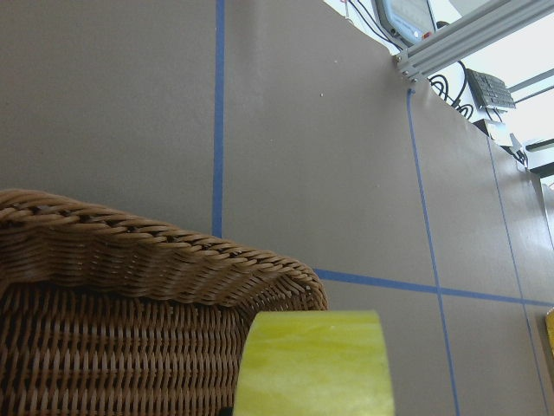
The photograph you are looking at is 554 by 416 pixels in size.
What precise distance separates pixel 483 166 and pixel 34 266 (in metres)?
0.913

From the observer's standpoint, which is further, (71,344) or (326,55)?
(326,55)

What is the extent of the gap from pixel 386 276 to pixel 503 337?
374mm

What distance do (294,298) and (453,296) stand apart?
1.362 ft

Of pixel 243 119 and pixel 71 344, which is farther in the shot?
pixel 243 119

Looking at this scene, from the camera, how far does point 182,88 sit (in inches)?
14.19

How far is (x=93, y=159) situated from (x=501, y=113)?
1.607 meters

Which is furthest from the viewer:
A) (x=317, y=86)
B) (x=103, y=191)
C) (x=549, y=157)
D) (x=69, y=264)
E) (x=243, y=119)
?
(x=549, y=157)

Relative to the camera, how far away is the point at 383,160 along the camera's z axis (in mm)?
586

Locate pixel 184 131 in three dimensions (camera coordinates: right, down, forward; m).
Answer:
(-0.080, -0.068, 0.351)

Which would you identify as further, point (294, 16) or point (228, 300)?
point (294, 16)

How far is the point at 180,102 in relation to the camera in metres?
0.355

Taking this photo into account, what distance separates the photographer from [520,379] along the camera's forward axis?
73.7 cm

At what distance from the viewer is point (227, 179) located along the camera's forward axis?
0.370 meters

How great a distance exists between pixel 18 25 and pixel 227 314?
254 millimetres

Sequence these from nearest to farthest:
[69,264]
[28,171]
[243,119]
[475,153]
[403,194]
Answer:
[69,264] → [28,171] → [243,119] → [403,194] → [475,153]

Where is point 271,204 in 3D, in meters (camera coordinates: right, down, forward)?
(-0.006, -0.005, 0.402)

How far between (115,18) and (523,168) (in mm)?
1165

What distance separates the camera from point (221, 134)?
379 mm

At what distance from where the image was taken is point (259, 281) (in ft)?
0.985

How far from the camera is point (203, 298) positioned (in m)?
0.298

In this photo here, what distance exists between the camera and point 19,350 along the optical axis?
0.716 feet

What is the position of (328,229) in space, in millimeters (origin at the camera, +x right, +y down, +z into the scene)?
(58, 22, 455)
